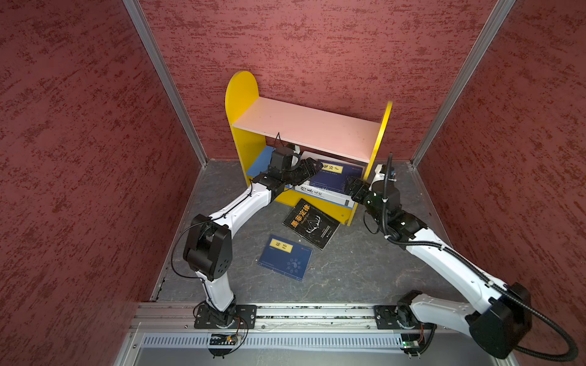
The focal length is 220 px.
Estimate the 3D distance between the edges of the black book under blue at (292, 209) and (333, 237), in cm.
22.0
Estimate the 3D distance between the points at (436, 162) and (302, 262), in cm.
83.1
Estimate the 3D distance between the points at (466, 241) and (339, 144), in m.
0.681
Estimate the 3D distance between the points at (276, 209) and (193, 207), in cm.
39.1
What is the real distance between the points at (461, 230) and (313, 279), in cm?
65.6
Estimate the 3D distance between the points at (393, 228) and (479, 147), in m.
0.582
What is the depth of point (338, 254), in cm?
90.0
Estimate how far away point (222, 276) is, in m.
0.565
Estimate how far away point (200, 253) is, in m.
0.489
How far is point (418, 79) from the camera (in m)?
0.931
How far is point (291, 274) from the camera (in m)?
0.840
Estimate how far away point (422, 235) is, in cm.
52.5
